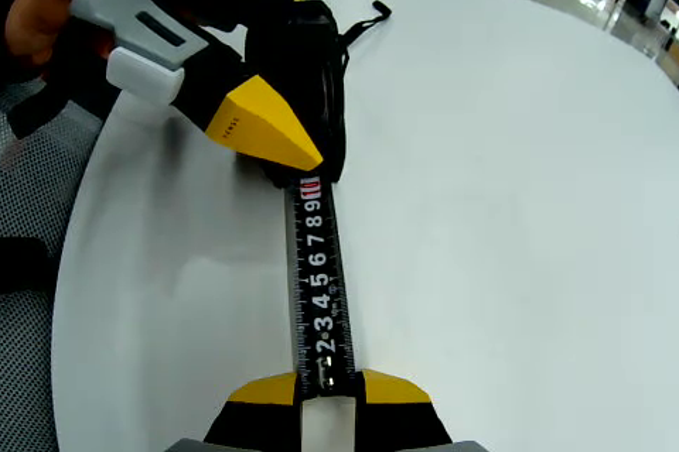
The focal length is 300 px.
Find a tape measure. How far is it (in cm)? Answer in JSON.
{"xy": [324, 359], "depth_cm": 11.0}
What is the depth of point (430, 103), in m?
0.193
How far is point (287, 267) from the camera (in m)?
0.148
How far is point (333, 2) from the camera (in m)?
0.285
